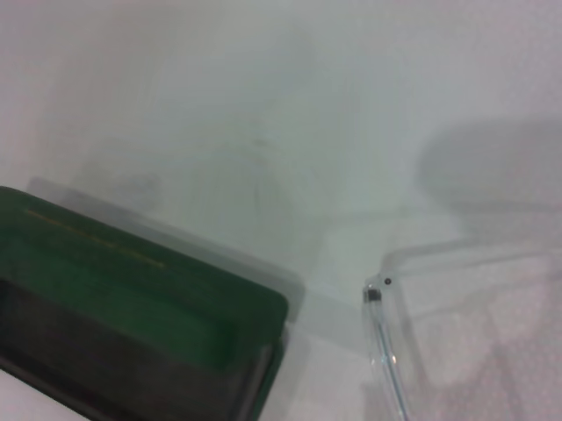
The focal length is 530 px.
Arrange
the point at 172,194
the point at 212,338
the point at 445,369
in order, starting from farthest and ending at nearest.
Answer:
the point at 172,194
the point at 445,369
the point at 212,338

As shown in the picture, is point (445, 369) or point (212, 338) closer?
point (212, 338)

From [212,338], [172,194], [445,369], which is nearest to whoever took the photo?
[212,338]

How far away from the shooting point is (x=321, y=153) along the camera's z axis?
0.260 metres

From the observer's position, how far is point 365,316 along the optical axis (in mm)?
239

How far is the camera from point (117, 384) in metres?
0.251

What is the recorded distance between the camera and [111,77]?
0.301m

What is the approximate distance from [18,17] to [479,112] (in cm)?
28.1

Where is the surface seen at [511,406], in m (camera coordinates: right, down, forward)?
(0.091, 0.080, 0.219)

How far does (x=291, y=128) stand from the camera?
266mm

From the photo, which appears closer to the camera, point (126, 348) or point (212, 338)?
point (212, 338)

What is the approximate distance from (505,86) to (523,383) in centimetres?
13.0

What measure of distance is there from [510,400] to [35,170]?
26.5cm

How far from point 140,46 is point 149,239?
0.112 meters

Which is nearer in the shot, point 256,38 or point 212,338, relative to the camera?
point 212,338

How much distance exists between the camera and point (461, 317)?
0.230 metres

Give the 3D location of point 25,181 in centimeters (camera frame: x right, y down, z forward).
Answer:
(-14.7, -1.7, 30.2)

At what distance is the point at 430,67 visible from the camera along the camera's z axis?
25.5 centimetres

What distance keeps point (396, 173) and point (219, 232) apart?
0.091 meters

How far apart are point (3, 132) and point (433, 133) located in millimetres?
242

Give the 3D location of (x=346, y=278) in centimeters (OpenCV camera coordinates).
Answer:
(2.7, 3.1, 24.4)

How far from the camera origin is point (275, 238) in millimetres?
256

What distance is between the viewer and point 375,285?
24.1cm
